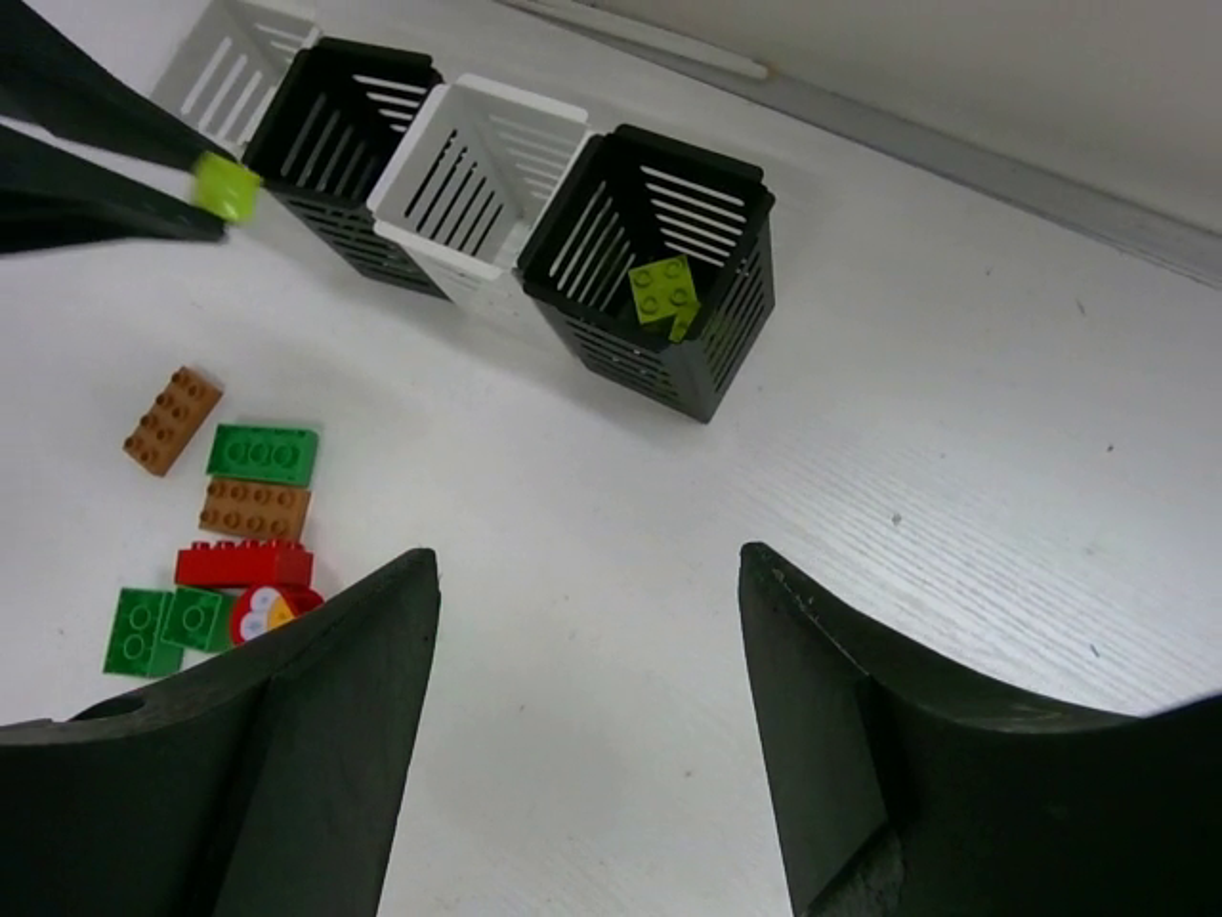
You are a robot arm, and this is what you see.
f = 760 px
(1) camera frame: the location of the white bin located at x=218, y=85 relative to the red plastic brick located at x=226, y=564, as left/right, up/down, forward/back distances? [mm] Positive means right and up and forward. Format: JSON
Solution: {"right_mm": -16, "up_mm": 266, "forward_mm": 21}
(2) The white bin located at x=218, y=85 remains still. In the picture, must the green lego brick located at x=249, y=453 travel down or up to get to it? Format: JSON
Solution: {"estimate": "up"}
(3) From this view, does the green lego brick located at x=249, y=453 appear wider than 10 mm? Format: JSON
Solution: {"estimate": true}
